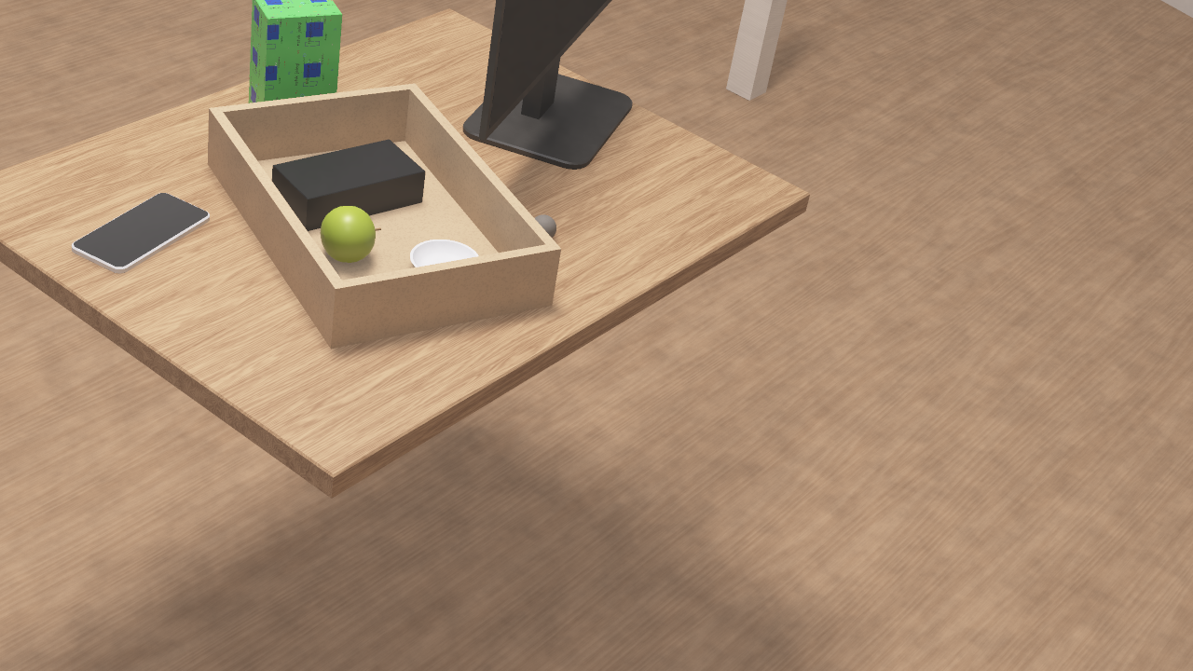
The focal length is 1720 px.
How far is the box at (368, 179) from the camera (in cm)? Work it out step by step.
Physical span: about 16.3 cm
Edges: (285, 199), (421, 168)
Span in pixels = sqrt((421 - 285)^2 + (199 - 168)^2) = 139 px
Distance = focal length * physical span / span in pixels = 1720 * 16.3 / 139 = 201.7 cm
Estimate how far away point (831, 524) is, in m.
2.898
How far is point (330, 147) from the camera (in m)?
2.084
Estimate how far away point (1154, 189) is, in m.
4.062
